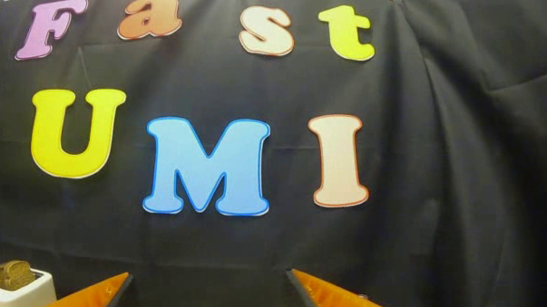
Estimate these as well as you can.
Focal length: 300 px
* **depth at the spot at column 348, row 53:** 1.003 m
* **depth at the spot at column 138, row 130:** 0.800 m
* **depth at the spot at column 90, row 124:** 0.767 m
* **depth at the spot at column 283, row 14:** 1.031 m
